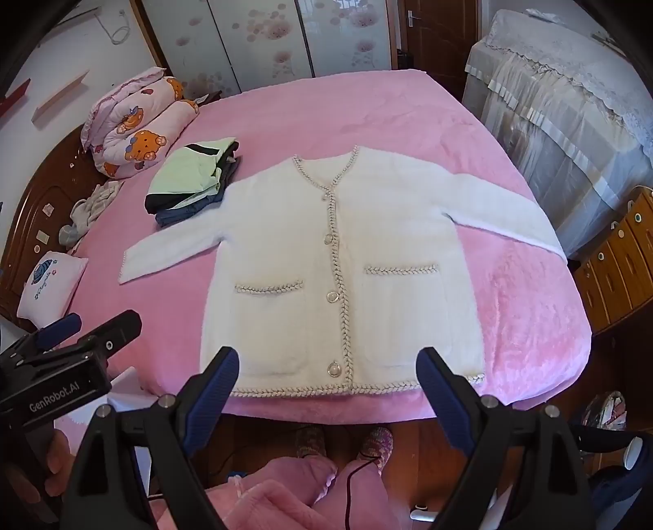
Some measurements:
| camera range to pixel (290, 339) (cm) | 42.9 |
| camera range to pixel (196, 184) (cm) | 58.9 |
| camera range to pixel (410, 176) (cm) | 58.8 |
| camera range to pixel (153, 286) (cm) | 55.4 |
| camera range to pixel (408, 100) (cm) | 84.9 |
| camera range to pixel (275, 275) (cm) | 50.2 |
